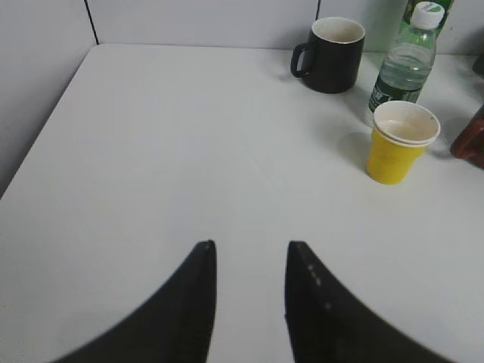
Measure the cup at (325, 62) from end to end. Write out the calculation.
Actual span ≈ 11.9 cm
Opposite edges: (319, 91), (335, 17)
Span in pixels = √((335 - 319)² + (91 - 17)²) = 76 px
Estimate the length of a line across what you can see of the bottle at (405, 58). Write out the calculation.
Actual span ≈ 5.6 cm
Opposite edges: (388, 51), (430, 69)
Span in pixels = √((430 - 388)² + (69 - 51)²) = 46 px
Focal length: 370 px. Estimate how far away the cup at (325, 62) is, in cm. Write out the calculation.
Depth = focal length · actual span / span in pixels = 370 · 11.9 / 76 = 57.9 cm
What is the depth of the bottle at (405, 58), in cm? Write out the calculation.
Depth = focal length · actual span / span in pixels = 370 · 5.6 / 46 = 45.0 cm
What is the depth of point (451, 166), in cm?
49.0
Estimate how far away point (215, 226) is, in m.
0.41
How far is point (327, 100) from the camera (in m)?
0.58
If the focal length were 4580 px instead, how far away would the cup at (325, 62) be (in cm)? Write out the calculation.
Depth = focal length · actual span / span in pixels = 4580 · 11.9 / 76 = 717.1 cm
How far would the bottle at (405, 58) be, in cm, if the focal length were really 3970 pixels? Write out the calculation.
Depth = focal length · actual span / span in pixels = 3970 · 5.6 / 46 = 483.3 cm
